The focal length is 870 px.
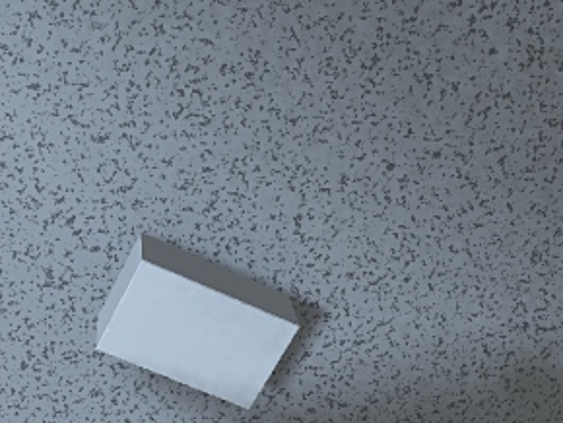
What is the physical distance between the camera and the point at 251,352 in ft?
0.676

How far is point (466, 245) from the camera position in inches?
8.82

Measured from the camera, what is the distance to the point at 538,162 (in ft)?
0.718

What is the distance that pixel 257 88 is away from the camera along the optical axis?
0.659 ft

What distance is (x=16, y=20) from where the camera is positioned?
0.186 metres

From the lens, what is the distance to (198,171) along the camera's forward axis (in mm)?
206

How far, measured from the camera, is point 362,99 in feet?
0.676
